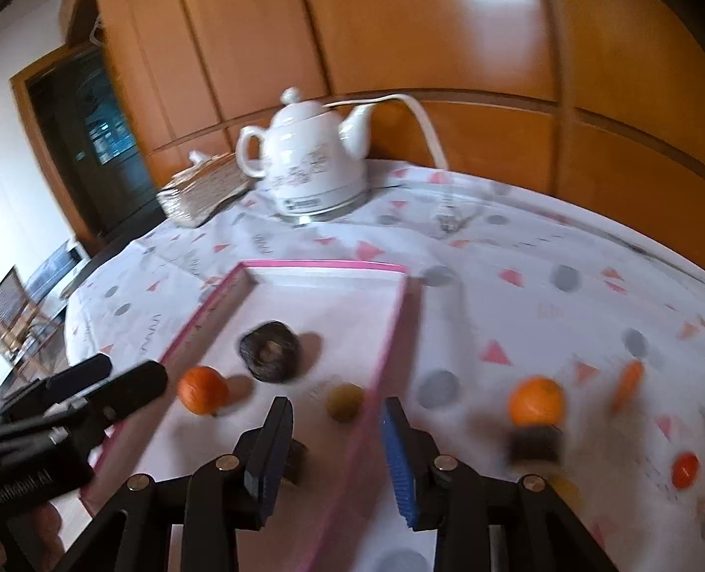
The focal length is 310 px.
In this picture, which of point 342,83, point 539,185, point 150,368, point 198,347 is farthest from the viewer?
point 342,83

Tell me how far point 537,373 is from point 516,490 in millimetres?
167

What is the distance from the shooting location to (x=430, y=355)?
8.54 inches

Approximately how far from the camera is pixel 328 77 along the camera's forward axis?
0.46 metres

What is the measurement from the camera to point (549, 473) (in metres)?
0.12

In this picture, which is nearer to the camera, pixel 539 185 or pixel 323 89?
pixel 539 185

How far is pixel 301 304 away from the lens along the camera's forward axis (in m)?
0.29

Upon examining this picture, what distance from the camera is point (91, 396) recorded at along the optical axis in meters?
0.08

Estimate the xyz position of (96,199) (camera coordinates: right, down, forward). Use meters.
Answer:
(-3.307, -1.280, 2.829)

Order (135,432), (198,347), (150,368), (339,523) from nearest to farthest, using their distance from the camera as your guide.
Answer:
(150,368) → (339,523) → (135,432) → (198,347)

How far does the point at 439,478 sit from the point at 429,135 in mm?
347

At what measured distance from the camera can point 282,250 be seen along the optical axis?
1.232 ft

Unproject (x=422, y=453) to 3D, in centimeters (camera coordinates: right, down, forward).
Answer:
(2.3, 5.2, 8.3)

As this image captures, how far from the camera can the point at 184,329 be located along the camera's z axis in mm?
254

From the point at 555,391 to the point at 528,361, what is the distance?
5.7 cm

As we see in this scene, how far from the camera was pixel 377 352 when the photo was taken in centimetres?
23.2

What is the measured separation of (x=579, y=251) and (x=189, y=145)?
3.580 feet

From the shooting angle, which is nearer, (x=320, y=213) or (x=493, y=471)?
(x=493, y=471)

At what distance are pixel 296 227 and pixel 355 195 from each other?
9.9 centimetres

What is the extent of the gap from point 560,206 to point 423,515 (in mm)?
409

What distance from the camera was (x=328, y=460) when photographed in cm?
17.0

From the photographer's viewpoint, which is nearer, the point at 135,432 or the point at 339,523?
the point at 339,523

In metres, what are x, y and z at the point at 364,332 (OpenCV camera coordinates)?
(0.010, 0.039, 0.250)
